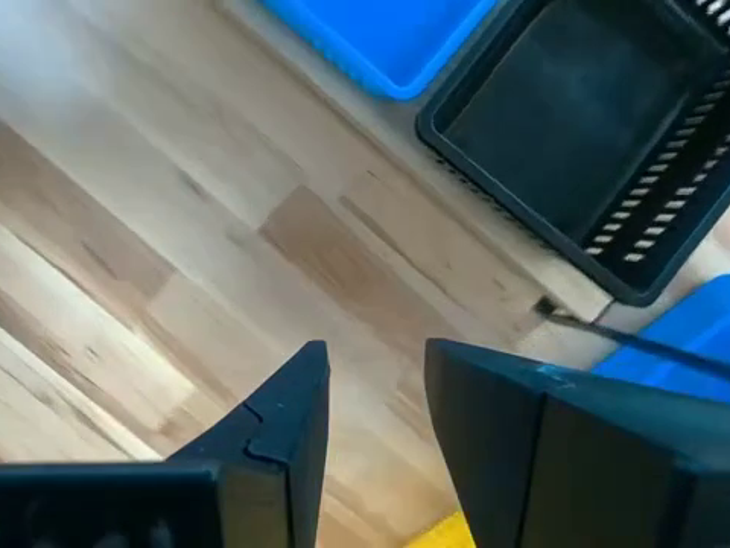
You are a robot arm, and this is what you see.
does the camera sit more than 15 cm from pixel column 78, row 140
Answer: yes
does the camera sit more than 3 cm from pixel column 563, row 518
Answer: yes
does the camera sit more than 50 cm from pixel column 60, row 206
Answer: no
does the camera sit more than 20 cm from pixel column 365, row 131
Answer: yes
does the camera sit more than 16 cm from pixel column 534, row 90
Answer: yes
